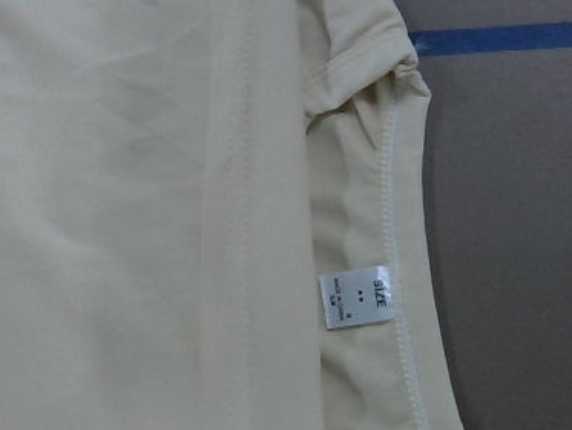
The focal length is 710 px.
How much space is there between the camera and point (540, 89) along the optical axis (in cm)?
25.9

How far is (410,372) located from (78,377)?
12.9cm

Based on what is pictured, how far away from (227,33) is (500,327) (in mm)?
157

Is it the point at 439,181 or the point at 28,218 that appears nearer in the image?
the point at 439,181

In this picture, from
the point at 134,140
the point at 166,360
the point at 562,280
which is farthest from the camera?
the point at 134,140

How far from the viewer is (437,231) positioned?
260 millimetres

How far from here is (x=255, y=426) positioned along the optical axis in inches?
10.27

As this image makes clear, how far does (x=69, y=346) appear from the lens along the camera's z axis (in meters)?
0.286

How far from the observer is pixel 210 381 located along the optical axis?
0.269 metres

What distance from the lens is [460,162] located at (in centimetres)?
26.2

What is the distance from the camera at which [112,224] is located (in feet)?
0.972

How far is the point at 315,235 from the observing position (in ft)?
0.890

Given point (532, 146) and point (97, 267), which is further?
point (97, 267)

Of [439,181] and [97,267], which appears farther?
[97,267]

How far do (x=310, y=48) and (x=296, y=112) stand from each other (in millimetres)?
26

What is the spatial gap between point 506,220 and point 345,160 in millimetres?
65

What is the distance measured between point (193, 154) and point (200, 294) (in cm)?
5.7

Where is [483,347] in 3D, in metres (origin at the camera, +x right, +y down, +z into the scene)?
(0.071, 0.048, 0.248)

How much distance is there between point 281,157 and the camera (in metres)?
0.277

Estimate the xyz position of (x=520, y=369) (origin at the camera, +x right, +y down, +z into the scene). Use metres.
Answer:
(0.083, 0.055, 0.243)

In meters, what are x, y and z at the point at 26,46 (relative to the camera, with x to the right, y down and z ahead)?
(-0.109, -0.071, 0.320)

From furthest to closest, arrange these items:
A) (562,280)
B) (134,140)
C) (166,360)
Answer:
1. (134,140)
2. (166,360)
3. (562,280)
